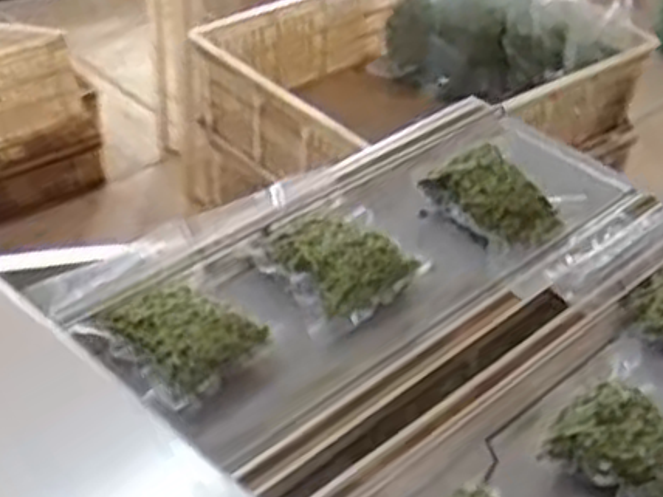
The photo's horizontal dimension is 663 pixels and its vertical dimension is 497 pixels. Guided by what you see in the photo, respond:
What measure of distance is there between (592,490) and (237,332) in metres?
0.304

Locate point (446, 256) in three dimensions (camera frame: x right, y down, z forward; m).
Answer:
(0.117, 0.009, 1.059)

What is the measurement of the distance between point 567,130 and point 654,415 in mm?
1014

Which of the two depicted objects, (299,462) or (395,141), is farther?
(395,141)

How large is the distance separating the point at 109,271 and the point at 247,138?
2.466 feet

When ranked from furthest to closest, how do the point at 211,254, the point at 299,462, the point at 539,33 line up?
1. the point at 539,33
2. the point at 211,254
3. the point at 299,462

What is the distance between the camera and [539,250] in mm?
1012

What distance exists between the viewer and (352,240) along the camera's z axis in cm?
94.2

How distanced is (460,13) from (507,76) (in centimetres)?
13.7

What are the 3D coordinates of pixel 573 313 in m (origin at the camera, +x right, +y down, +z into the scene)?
(0.217, 0.058, 0.933)

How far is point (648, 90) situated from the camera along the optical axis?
8.879 feet

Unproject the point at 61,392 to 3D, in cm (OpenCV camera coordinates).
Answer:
(-17.1, 9.2, 67.0)

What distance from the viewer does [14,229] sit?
226.8 centimetres

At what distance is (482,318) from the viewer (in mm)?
929

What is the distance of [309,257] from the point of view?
0.940 meters

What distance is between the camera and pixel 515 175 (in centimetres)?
103.8

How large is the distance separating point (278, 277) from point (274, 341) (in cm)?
7.4

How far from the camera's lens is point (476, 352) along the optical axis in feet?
3.013

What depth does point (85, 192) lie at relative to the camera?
7.846ft

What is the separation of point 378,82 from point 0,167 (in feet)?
2.789

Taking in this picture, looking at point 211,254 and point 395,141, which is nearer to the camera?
point 211,254

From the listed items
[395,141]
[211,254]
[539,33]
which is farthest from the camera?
[539,33]
